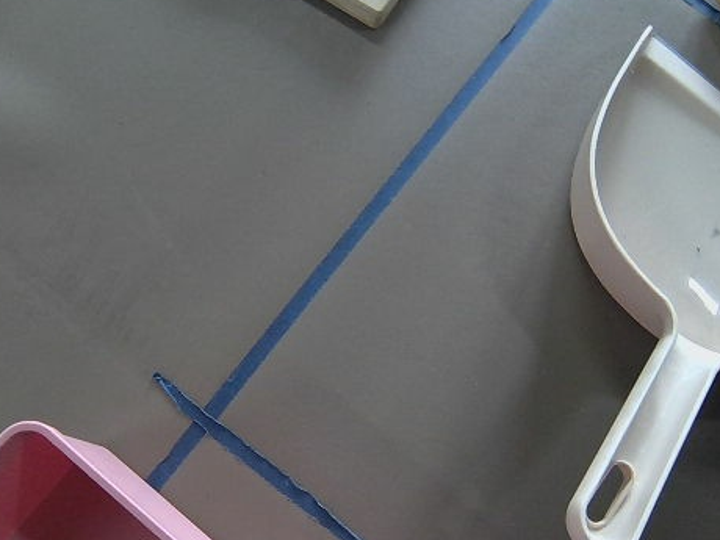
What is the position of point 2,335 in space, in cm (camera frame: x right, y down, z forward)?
(-20.0, 3.7, 39.8)

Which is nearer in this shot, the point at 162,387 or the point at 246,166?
the point at 162,387

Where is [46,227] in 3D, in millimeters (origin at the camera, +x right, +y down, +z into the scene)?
(-181, -24, 414)

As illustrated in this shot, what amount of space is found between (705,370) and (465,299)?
5.08 inches

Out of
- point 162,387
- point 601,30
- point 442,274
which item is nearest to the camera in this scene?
point 162,387

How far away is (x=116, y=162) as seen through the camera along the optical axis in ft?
1.399

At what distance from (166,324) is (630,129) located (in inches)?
11.90

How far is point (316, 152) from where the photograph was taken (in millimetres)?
439

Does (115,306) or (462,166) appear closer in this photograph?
(115,306)

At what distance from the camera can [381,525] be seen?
0.393m

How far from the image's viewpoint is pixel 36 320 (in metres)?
0.402

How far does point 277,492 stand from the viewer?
39.2 centimetres

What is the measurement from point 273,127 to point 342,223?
7.2 centimetres

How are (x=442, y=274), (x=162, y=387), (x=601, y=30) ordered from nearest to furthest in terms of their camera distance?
(x=162, y=387) < (x=442, y=274) < (x=601, y=30)

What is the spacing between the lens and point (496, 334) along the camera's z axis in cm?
42.4

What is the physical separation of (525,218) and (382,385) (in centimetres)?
13.2

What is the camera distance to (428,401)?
0.411 metres

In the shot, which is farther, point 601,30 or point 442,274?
point 601,30

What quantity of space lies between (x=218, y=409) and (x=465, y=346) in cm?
14.5

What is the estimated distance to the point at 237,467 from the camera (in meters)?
0.393

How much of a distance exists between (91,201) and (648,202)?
13.03 inches

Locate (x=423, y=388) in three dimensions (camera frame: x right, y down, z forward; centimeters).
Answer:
(3.6, 6.8, 41.3)

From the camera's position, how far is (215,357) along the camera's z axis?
406 mm
